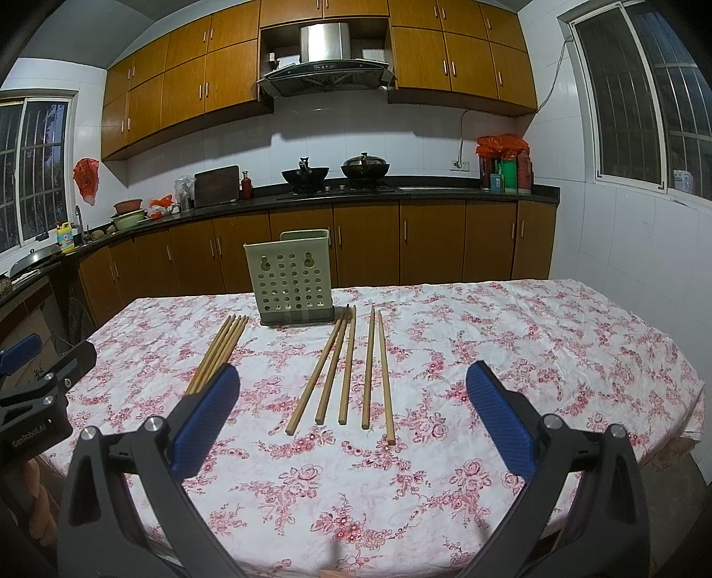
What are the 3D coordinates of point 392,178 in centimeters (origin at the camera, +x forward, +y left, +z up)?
(199.6, -29.7, 87.5)

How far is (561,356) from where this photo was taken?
0.31m

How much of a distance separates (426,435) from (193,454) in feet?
0.76

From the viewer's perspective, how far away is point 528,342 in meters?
0.36

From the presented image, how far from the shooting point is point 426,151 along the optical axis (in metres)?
1.92

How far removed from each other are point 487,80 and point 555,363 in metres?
2.04

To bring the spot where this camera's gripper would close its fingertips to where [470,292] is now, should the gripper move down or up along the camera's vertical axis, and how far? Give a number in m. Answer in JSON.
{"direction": "up", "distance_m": 0.031}

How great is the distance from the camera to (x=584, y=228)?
4.129 feet

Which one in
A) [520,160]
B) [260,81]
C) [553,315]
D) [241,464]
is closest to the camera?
[241,464]

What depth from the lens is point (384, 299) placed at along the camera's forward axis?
54.1 cm

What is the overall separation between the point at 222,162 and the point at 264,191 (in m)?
0.48

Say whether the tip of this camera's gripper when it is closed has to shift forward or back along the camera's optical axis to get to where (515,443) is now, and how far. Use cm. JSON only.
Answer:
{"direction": "back", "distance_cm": 6.0}

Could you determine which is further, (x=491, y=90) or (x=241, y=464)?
(x=491, y=90)

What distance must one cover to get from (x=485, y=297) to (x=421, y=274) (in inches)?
46.66

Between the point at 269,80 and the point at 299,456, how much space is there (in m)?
1.97

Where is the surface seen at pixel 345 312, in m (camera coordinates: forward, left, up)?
(0.499, 0.016, -0.040)

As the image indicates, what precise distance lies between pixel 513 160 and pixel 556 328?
6.211 ft

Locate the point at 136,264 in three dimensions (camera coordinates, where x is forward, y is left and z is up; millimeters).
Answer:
(1594, 1661, 194)

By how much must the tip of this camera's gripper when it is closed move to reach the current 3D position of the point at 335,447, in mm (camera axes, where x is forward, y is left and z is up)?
(104, 19, -116)

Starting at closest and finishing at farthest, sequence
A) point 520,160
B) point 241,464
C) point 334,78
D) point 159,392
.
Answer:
point 241,464 → point 159,392 → point 334,78 → point 520,160

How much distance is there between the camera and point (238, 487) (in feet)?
0.60

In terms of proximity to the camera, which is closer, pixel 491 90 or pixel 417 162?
pixel 491 90

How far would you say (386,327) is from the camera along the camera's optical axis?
445 millimetres

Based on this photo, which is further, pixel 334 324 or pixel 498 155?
pixel 498 155

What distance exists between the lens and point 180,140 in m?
1.81

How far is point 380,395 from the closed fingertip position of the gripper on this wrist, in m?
0.19

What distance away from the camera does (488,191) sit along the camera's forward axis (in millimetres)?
1653
